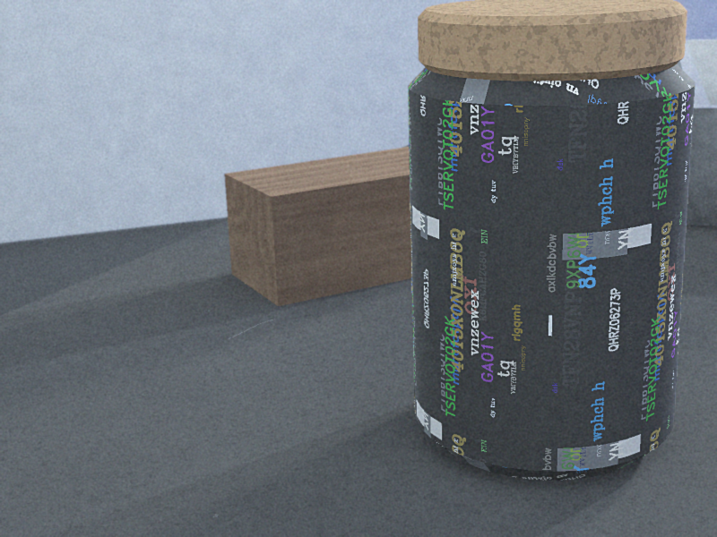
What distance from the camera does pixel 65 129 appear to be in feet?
12.556

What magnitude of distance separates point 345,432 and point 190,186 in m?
3.787

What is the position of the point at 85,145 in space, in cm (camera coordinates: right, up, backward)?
(-99.9, 45.1, -386.5)

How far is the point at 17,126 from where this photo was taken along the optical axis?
3773 millimetres

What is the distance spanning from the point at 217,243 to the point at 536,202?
0.276 metres

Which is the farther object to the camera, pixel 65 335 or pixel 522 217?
pixel 65 335

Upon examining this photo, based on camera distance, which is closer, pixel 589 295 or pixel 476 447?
pixel 589 295

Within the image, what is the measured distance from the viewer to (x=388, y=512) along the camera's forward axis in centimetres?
26.9

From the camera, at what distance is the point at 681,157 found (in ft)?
0.863

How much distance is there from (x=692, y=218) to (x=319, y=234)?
19.2cm

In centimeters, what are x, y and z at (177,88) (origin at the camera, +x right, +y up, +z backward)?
(-67.2, 66.9, -390.6)

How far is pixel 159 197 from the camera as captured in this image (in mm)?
4003

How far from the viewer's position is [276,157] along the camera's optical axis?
4.098 m

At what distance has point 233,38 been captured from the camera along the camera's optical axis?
12.854 feet

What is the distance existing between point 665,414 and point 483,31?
0.115m

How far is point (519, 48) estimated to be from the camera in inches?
9.66
